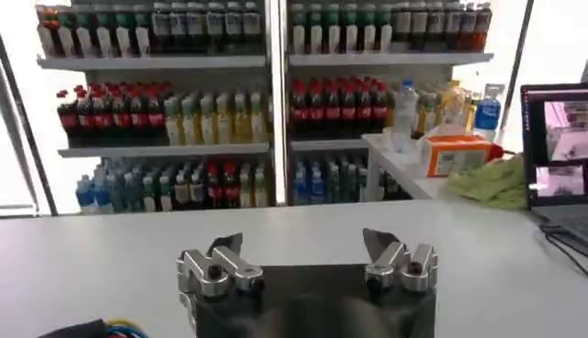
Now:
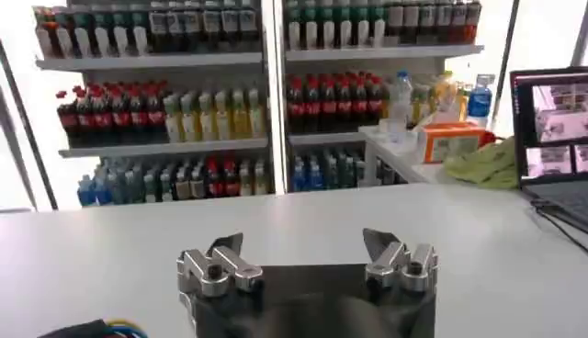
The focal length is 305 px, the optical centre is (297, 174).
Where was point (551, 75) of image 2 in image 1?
[565, 91]
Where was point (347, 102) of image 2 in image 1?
[351, 108]
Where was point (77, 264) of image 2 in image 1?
[57, 281]
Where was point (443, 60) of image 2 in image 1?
[450, 67]
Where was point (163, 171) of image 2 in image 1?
[163, 173]
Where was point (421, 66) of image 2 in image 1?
[428, 73]
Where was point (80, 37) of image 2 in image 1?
[82, 36]
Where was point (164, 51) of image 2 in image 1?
[167, 53]
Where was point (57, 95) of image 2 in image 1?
[58, 95]
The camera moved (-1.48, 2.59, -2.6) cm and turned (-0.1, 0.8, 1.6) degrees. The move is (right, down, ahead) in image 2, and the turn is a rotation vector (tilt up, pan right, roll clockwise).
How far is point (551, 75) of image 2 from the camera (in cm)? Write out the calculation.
Same point in image 1: (565, 91)
Lens distortion: small
With the camera's turn undone = (565, 91) rotated by (0.1, -0.8, -1.6) degrees = (555, 84)
Parallax in y = 84 - 75 = 9 px, too small to triangulate
Estimated depth: about 62.8 cm
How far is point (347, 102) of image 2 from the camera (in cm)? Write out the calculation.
Same point in image 1: (351, 108)
Lens distortion: small
With the camera's turn undone = (351, 108) rotated by (0.1, -0.8, -1.6) degrees = (345, 106)
Parallax in y = 106 - 102 = 4 px, too small to triangulate
Estimated depth: about 133.8 cm
